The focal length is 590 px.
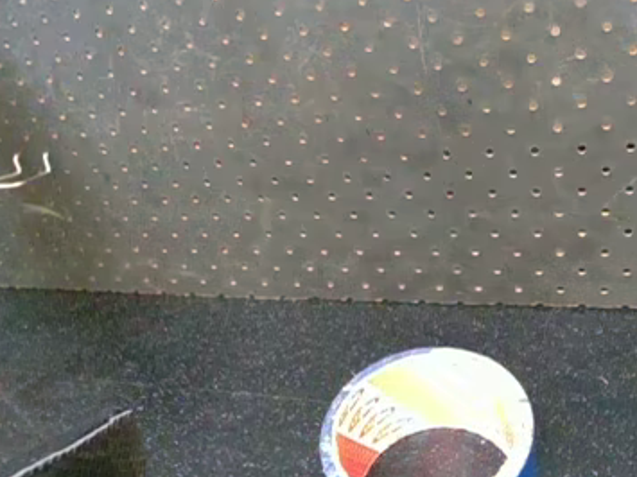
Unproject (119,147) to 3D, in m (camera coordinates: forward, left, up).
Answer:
(0.439, 0.137, 0.064)

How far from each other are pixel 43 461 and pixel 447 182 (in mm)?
300

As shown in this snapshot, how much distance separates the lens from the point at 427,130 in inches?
13.52

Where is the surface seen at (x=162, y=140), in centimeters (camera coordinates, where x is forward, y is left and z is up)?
(42.3, 10.4, 6.7)

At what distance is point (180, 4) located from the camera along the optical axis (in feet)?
1.226

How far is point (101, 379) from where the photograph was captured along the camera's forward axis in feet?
1.328

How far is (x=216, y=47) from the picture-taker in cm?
37.6

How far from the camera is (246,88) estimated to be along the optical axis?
380 mm

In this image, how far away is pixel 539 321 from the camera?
1.150 feet

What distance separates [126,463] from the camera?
98mm

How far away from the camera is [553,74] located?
0.987 feet

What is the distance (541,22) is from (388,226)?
0.155 m

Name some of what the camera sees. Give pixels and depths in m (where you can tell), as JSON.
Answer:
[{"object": "loose-looking wire hook", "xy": [8, 182]}, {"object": "tape roll", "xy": [429, 449], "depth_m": 0.283}]

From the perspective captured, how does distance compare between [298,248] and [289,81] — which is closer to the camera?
[289,81]

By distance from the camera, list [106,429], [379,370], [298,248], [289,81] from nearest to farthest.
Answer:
1. [106,429]
2. [379,370]
3. [289,81]
4. [298,248]

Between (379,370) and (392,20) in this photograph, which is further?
(392,20)

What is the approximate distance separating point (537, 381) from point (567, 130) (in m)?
0.140

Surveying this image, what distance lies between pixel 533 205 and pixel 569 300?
0.224 feet
